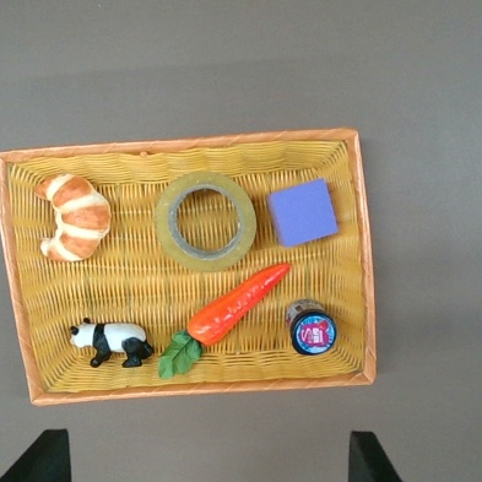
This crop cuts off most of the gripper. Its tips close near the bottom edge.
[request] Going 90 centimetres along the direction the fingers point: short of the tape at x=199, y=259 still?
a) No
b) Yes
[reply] a
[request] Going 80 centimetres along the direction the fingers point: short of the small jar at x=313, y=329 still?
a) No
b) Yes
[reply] a
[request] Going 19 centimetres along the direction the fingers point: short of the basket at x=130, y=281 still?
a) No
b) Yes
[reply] b
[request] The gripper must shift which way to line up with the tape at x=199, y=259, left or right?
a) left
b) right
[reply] a
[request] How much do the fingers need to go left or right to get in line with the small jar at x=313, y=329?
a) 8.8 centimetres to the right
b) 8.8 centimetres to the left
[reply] a
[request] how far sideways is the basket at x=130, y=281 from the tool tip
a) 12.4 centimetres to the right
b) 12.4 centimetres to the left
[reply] b
